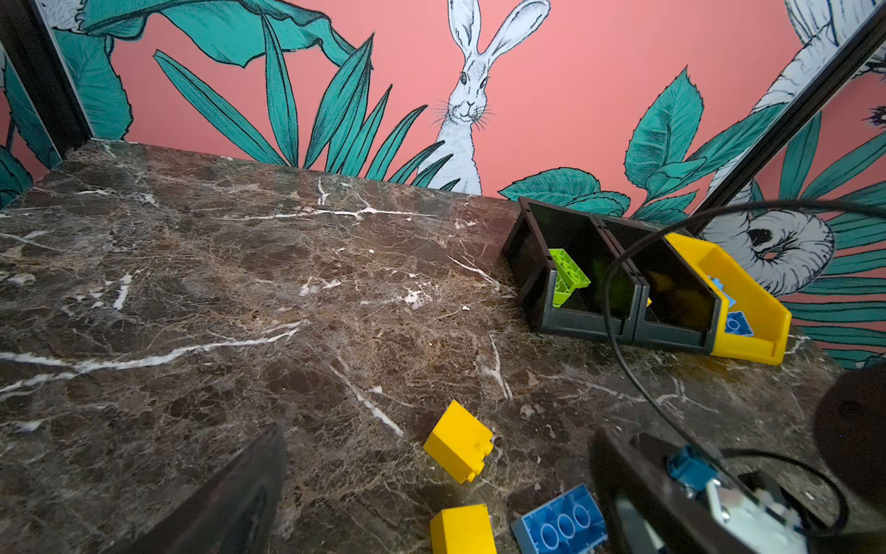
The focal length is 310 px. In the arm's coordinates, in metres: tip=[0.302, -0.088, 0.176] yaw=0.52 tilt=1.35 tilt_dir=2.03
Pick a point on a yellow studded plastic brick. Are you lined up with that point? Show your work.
Yellow studded plastic brick: pixel (459, 441)
Spot straight below the gripper: below the image
Error right in the image ≈ 0.058 m
Error up in the image ≈ 0.060 m
Image right, in the arm's axes = (cos(yaw), sin(yaw)) = (cos(0.52), sin(0.52)) = (0.868, 0.497)
Image up, in the arm's axes = (-sin(yaw), cos(yaw)) = (-0.497, 0.868)
Move = error right × image right + error up × image up = 0.058 × (0.868, 0.497) + 0.060 × (-0.497, 0.868) = (0.021, 0.081) m
New position = tip + move = (0.302, -0.088) + (0.021, 0.081) = (0.323, -0.007) m
Length of the move = √(0.021² + 0.081²) = 0.084 m
Lined up (within 0.02 m)? 0.084 ≥ 0.02, so no
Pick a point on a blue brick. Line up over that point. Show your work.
Blue brick: pixel (564, 527)
Spot straight below the gripper: below the image
Error right in the image ≈ 0.140 m
Error up in the image ≈ 0.019 m
Image right, in the arm's axes = (cos(yaw), sin(yaw)) = (cos(0.52), sin(0.52)) = (0.868, 0.497)
Image up, in the arm's axes = (-sin(yaw), cos(yaw)) = (-0.497, 0.868)
Move = error right × image right + error up × image up = 0.140 × (0.868, 0.497) + 0.019 × (-0.497, 0.868) = (0.112, 0.086) m
New position = tip + move = (0.302, -0.088) + (0.112, 0.086) = (0.414, -0.002) m
Length of the move = √(0.112² + 0.086²) = 0.141 m
Lined up before the move (within 0.02 m)? 0.141 ≥ 0.02, so no
